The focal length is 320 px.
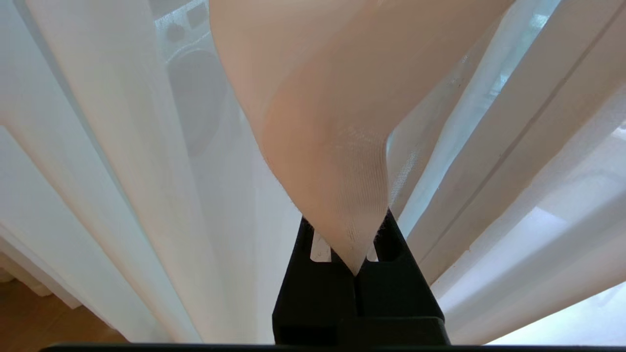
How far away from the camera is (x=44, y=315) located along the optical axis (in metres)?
1.140
